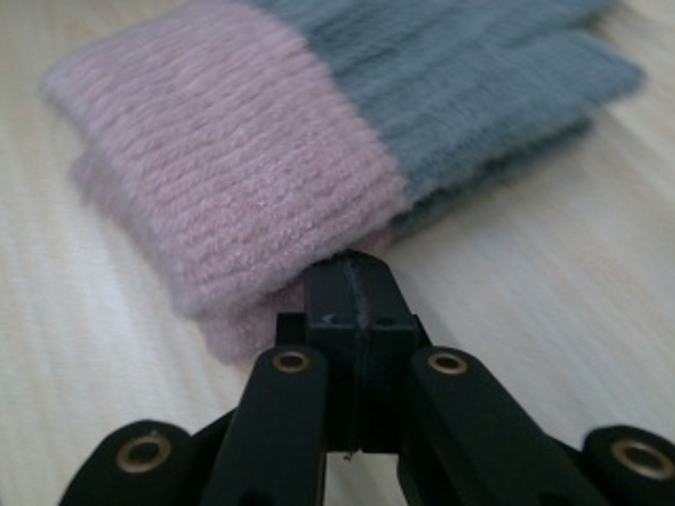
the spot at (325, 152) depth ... 0.11 metres
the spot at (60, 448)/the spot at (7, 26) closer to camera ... The spot at (60, 448)
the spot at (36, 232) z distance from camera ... 0.13 metres
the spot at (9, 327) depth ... 0.12 metres
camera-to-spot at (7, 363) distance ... 0.12 metres
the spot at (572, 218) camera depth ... 0.13 metres
